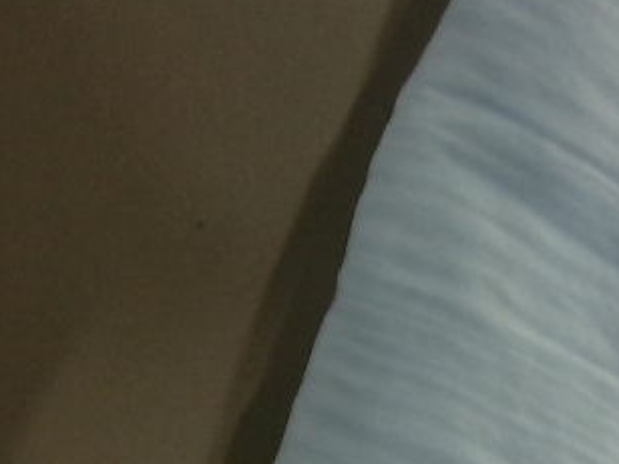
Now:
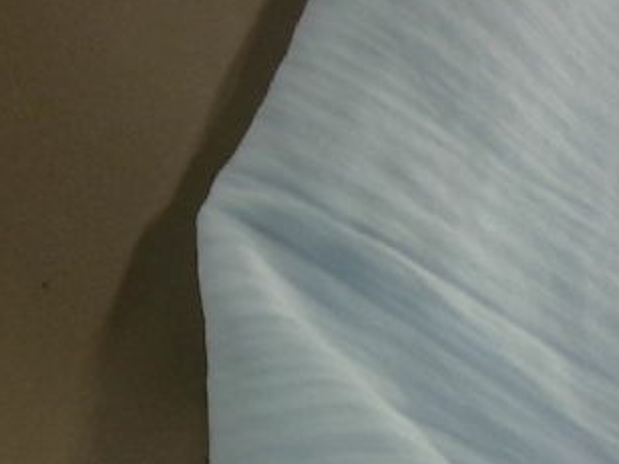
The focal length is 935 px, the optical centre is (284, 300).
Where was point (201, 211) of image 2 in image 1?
[385, 135]
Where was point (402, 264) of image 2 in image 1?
[611, 192]
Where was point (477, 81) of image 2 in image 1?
out of view
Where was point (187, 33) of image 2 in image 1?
out of view
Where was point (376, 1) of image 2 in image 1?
out of view
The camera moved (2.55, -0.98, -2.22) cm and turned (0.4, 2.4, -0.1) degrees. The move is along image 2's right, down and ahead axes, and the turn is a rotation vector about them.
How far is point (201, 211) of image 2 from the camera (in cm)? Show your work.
Same point in image 1: (385, 135)
Lens distortion: small
With the camera's turn undone = (385, 135) rotated by (-0.4, -2.4, 0.1) degrees = (346, 142)
Disparity in x = 346 − 201 = 145 px
Pixels from centre = 346 − 284 = 62 px
Depth = (focal length × move right − pixels from centre × move ahead) / disparity = (935 × 2.55 − 62 × (-2.22)) / 145 = (2384.25 − (-137.64)) / 145 = 2521.89 / 145 = 17.4 cm
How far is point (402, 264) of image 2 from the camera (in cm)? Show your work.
Same point in image 1: (611, 192)
Lens distortion: small
With the camera's turn undone = (611, 192) rotated by (-0.4, -2.4, 0.1) degrees = (568, 201)
Disparity in x = 568 − 402 = 166 px
Pixels from centre = 568 − 284 = 284 px
Depth = (focal length × move right − pixels from centre × move ahead) / disparity = (935 × 2.55 − 284 × (-2.22)) / 166 = (2384.25 − (-630.48)) / 166 = 3014.73 / 166 = 18.2 cm
